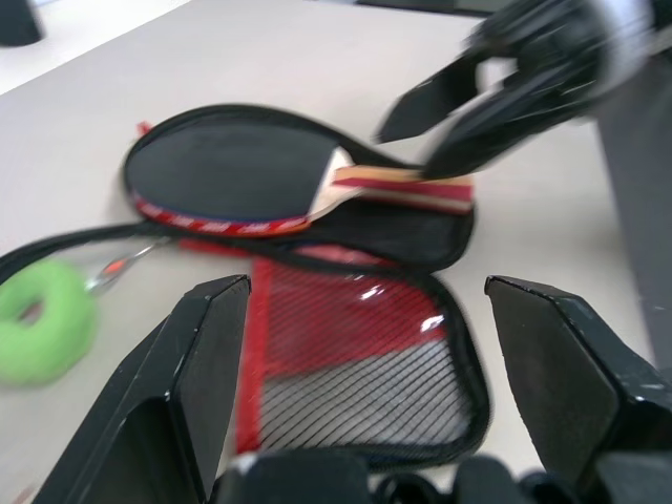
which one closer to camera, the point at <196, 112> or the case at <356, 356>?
The case at <356, 356>.
